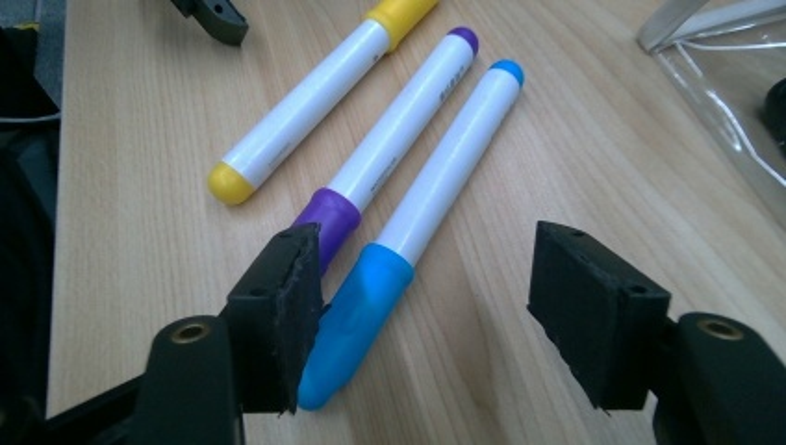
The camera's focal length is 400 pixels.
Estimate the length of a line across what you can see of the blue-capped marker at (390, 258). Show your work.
Physical size ≈ 13.2 cm
Endpoints: (301, 404), (512, 62)
Size in pixels = √((512 − 301)² + (404 − 62)²) = 402 px
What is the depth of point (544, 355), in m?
0.116
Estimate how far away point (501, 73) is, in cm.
14.4
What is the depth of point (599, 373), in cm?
7.2
